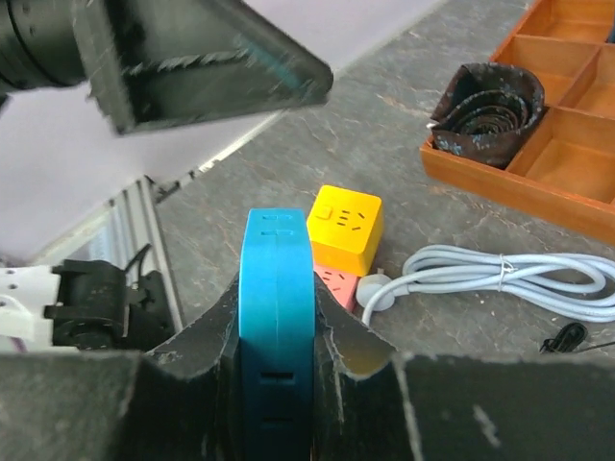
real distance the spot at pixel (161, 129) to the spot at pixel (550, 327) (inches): 13.3
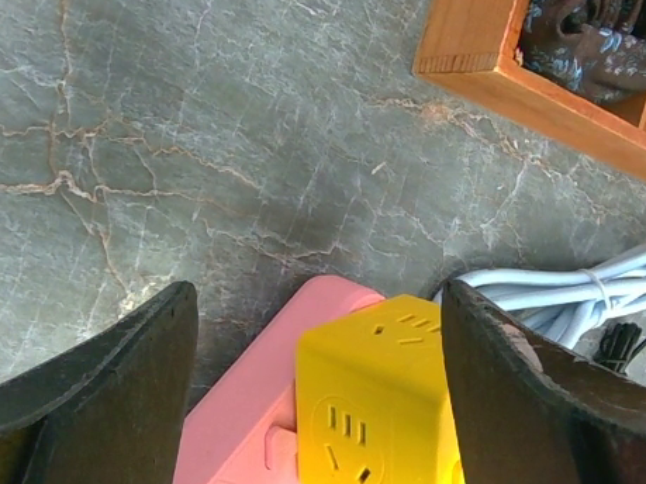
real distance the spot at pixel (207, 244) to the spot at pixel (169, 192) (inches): 0.9
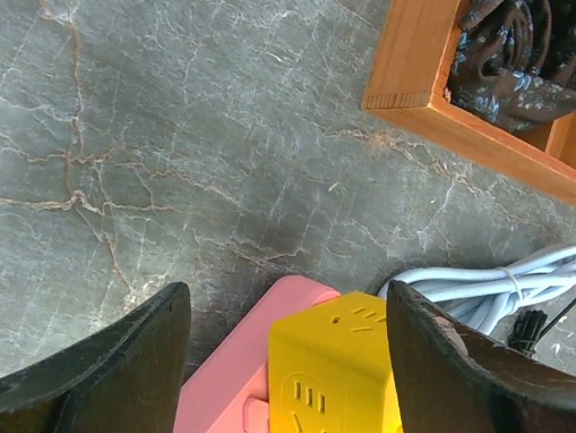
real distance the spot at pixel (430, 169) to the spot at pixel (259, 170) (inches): 4.3
